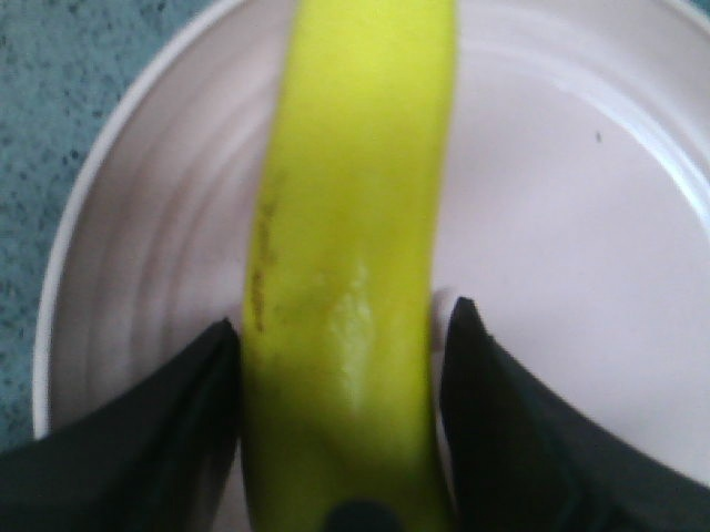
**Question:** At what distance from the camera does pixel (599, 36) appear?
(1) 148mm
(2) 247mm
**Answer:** (1) 148mm

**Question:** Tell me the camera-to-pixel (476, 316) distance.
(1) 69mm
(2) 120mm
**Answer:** (2) 120mm

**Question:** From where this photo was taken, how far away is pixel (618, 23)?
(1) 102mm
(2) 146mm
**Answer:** (2) 146mm

